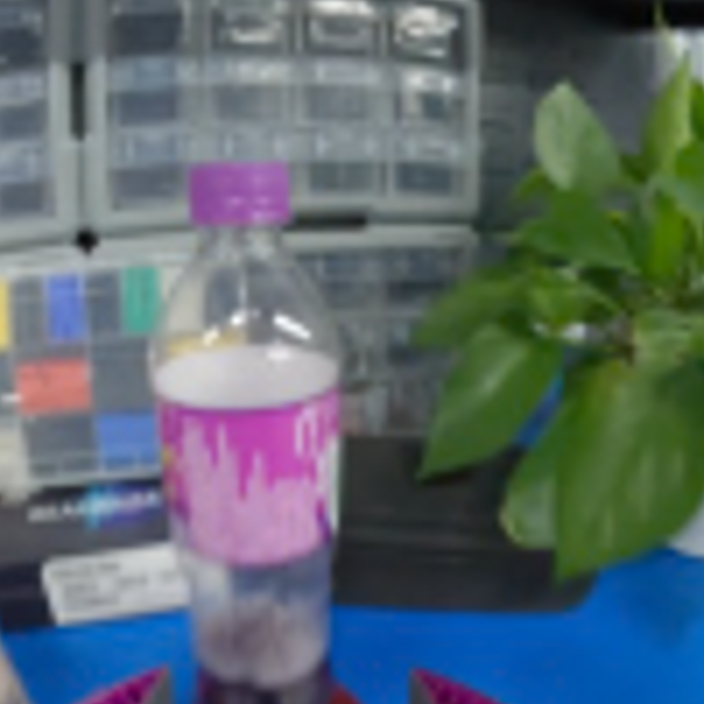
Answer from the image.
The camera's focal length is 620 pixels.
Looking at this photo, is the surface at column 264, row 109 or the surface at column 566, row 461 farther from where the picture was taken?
The surface at column 264, row 109.

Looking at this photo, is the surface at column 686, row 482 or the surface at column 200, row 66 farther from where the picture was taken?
The surface at column 200, row 66.

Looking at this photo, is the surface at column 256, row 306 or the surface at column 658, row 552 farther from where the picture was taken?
The surface at column 658, row 552.

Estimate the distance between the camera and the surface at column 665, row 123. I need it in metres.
About 0.310 m.

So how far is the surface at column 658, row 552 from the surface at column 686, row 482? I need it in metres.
About 0.204 m.

